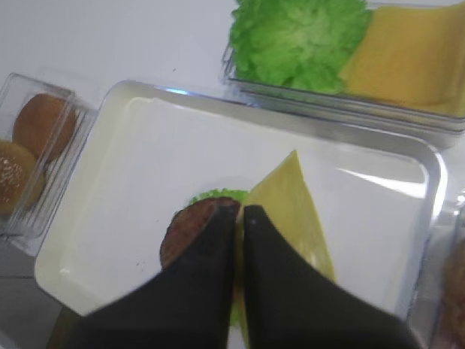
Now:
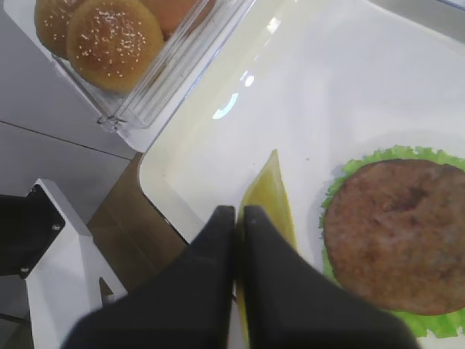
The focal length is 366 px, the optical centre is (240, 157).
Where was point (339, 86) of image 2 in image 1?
[168, 162]
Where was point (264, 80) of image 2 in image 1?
[119, 172]
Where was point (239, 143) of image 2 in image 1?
[111, 224]
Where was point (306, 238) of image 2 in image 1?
hidden
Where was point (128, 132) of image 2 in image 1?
[26, 243]
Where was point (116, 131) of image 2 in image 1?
[15, 245]
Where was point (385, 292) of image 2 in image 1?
hidden
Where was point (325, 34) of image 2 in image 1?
[152, 129]
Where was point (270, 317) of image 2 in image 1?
on the gripper
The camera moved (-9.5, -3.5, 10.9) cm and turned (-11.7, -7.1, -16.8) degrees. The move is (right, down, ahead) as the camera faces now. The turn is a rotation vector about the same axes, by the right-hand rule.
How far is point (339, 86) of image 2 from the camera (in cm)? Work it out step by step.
Match in image 1: (168, 162)
Lens distortion: small
Corrected for the turn = (168, 162) rotated by (11.7, 7.1, 16.8) degrees = (225, 73)
Shift in x = 225 − 339 = -114 px
Pixels from centre = 225 − 240 = -15 px
Depth = (focal length × move right − pixels from centre × move ahead) / shift = (366 × (-9.5) − (-15) × 10.9) / (-114) = (-3477 − (-163.5)) / (-114) = -3313.5 / (-114) = 29.1 cm
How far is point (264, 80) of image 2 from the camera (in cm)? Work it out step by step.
Match in image 1: (119, 172)
Lens distortion: small
Corrected for the turn = (119, 172) rotated by (11.7, 7.1, 16.8) degrees = (177, 69)
Shift in x = 177 − 264 = -87 px
Pixels from centre = 177 − 240 = -63 px
Depth = (focal length × move right − pixels from centre × move ahead) / shift = (366 × (-9.5) − (-63) × 10.9) / (-87) = (-3477 − (-686.7)) / (-87) = -2790.3 / (-87) = 32.1 cm
